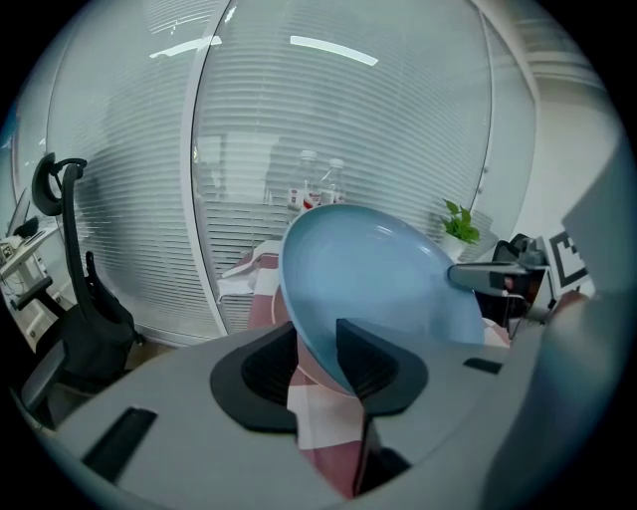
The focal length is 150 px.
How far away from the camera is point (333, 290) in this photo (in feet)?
0.449

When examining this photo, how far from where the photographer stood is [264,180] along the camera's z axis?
36.3cm

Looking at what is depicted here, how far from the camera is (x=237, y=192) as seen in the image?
0.361 metres

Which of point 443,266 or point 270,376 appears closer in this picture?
point 270,376

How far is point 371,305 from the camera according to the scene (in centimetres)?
13.9

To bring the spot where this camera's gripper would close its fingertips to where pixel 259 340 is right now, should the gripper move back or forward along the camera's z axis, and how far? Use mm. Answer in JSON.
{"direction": "back", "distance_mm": 43}

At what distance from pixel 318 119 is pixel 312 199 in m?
0.232

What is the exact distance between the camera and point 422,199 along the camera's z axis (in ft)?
1.558

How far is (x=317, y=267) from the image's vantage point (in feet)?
0.464

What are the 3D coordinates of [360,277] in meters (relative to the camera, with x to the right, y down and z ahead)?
(0.046, 0.027, 0.152)

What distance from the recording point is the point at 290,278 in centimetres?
12.2

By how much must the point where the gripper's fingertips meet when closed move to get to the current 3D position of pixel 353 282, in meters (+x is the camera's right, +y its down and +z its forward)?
(0.029, -0.023, 0.037)

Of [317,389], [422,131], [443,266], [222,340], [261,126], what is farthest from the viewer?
[422,131]

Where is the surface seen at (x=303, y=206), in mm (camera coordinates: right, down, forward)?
(-27, -89, 287)

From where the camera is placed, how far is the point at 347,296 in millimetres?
138

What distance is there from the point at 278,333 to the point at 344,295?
0.255 ft

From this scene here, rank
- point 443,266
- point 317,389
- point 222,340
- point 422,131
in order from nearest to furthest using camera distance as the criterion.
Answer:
point 222,340, point 317,389, point 443,266, point 422,131

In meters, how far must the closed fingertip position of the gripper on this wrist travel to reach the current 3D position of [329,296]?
0.026

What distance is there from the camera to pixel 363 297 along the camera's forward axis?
142mm

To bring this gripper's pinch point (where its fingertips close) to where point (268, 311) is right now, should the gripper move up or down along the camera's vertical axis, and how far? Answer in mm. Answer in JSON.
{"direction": "down", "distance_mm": 33}

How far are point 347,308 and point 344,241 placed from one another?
73 millimetres

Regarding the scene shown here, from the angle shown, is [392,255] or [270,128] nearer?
[392,255]

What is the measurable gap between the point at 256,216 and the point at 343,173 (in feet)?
0.911

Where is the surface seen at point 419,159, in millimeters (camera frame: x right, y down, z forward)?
(340, -306, 394)

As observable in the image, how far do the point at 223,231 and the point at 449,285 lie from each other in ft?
1.724

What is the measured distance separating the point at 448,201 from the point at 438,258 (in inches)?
17.43
